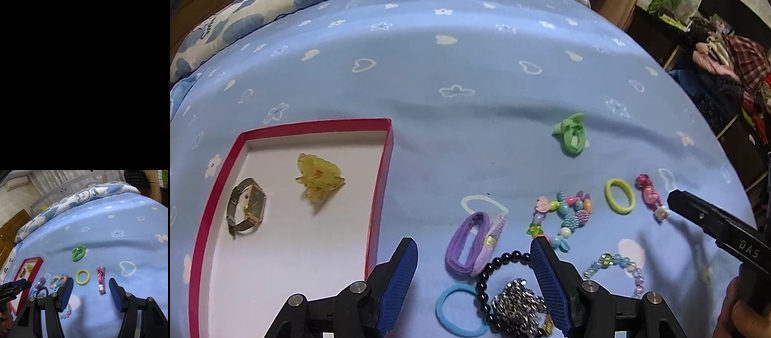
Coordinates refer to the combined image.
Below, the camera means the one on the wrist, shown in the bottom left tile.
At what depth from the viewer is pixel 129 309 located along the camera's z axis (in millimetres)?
47

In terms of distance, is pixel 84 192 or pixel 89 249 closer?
pixel 89 249

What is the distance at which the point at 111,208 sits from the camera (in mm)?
406

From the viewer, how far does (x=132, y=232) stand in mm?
210

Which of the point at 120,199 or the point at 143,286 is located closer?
the point at 143,286

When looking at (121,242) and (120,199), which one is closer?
(121,242)

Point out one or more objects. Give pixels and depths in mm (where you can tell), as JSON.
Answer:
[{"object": "pink clip", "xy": [101, 279], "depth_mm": 148}, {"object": "green hair tie", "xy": [79, 253]}, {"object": "yellow hair tie", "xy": [82, 277]}, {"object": "wooden headboard", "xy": [1, 239]}]

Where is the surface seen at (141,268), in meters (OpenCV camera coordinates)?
(0.116, 0.028, 0.130)

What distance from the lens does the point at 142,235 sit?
0.18 m

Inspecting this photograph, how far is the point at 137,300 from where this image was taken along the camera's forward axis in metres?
0.06

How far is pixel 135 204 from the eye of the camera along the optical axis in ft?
1.11

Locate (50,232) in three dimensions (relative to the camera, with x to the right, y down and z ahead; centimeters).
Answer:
(-23.6, -15.0, 51.8)

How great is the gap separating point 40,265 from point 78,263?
197 mm

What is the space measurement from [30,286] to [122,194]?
957 mm

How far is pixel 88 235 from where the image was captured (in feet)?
0.98

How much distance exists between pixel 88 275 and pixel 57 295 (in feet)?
0.36

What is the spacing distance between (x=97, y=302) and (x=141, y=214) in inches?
14.75

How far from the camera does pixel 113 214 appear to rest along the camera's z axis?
339 mm
